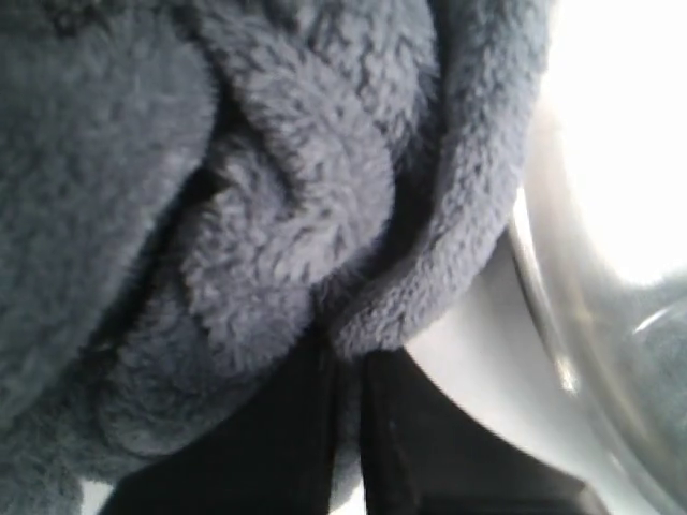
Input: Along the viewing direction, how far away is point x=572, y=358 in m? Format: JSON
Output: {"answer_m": 0.112}
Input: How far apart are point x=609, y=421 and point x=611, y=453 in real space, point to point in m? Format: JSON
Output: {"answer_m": 0.012}
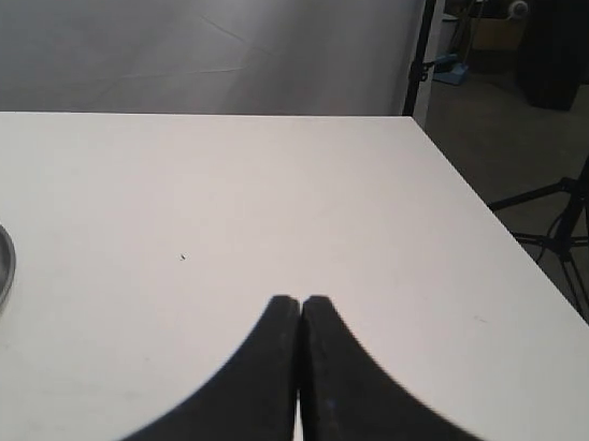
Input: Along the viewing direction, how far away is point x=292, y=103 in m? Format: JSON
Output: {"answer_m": 1.140}
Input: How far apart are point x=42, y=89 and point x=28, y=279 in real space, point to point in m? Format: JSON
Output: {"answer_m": 0.772}
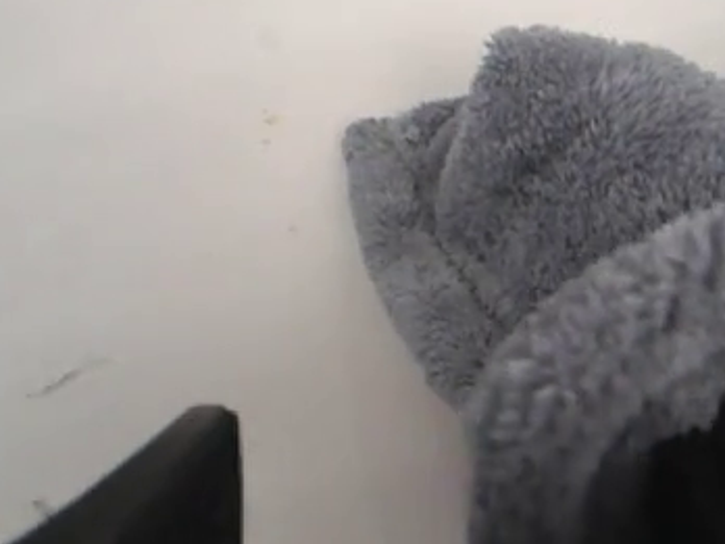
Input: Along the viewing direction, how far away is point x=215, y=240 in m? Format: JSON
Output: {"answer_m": 0.281}
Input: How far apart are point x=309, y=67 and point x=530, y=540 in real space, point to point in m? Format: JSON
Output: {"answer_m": 0.218}
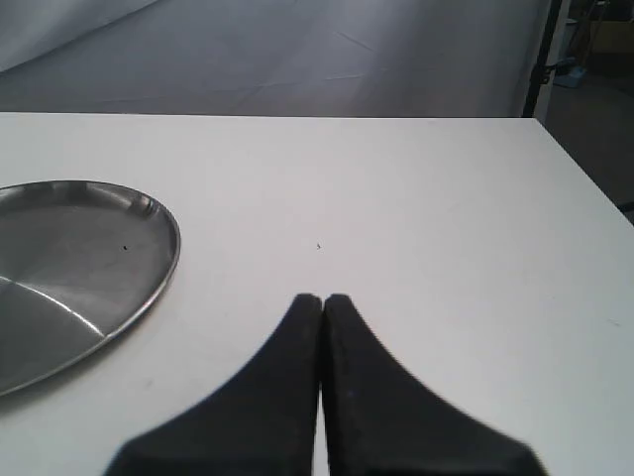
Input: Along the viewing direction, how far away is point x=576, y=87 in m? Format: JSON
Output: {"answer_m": 2.845}
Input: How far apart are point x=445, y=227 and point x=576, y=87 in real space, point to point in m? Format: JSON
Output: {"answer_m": 2.856}
